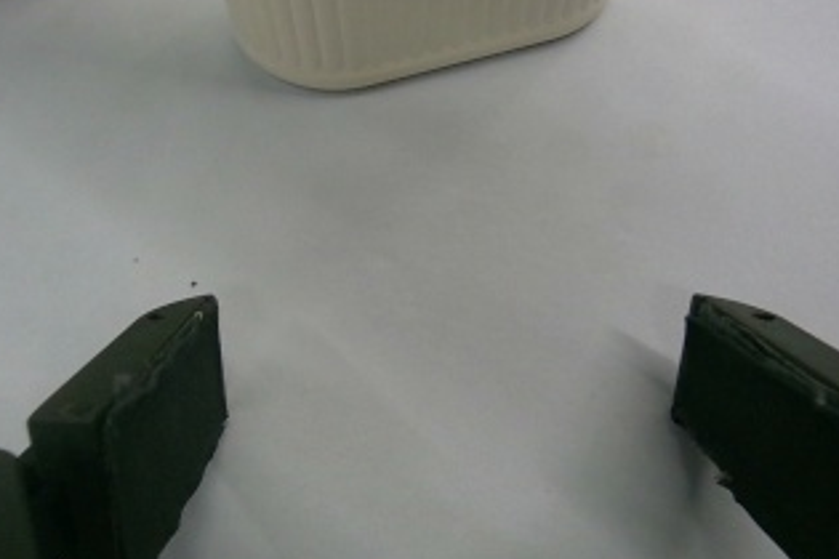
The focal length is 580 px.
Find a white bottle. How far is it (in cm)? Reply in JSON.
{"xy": [342, 33], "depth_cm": 12.3}
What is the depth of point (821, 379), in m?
0.06
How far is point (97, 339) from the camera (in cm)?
11.0
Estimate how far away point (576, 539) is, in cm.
9.2
